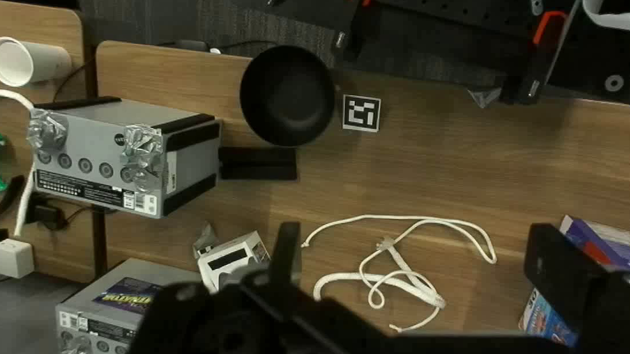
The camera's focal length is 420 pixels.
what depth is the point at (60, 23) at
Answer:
around 877 millimeters
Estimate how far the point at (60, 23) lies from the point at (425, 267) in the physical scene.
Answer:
around 875 millimeters
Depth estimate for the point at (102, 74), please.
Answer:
around 890 millimeters
